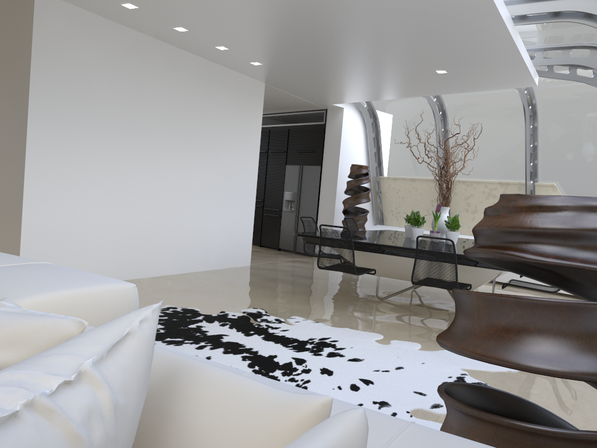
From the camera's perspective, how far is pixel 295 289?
21.3 ft

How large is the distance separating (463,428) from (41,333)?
1205 mm

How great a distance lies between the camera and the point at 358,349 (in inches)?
160

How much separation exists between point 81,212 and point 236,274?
2.43 m

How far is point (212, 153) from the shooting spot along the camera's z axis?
7.26 meters

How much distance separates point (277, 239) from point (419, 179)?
10.4ft

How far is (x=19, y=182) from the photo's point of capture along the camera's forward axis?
502 cm

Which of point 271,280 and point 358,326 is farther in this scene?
point 271,280

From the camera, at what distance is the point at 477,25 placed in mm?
4848

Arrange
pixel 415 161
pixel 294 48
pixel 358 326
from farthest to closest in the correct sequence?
pixel 415 161
pixel 294 48
pixel 358 326

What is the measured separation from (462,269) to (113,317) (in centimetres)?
426

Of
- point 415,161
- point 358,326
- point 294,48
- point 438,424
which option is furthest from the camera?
point 415,161

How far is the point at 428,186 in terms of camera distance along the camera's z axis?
9775 mm

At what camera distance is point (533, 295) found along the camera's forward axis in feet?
25.3

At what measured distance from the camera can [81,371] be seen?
2.09 feet

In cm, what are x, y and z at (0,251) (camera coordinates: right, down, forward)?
(-299, 27, 519)

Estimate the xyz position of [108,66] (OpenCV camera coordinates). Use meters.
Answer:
(-2.08, -1.72, 5.66)

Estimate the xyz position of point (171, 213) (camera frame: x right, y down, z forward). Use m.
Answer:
(-1.64, -0.14, 6.70)

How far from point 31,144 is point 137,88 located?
1.49 m

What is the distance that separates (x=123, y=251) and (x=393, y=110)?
19.6 ft

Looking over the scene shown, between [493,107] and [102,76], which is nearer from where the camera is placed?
[102,76]

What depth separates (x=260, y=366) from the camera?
11.4 ft
